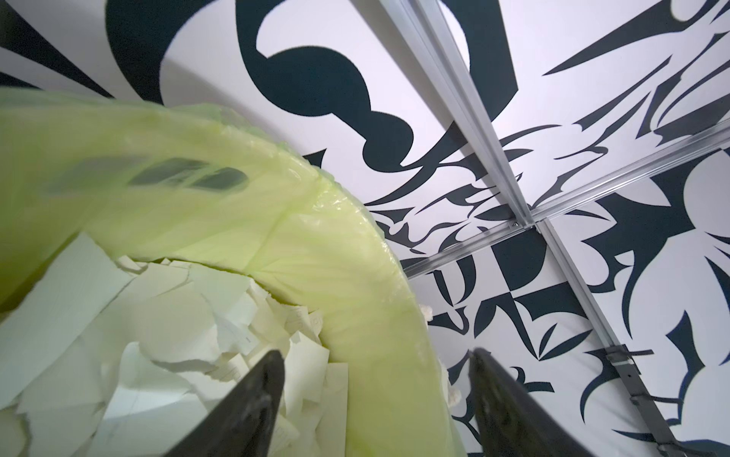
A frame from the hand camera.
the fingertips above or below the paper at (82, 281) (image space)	below
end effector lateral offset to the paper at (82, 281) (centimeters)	left: 15.6
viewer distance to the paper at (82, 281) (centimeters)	13.7
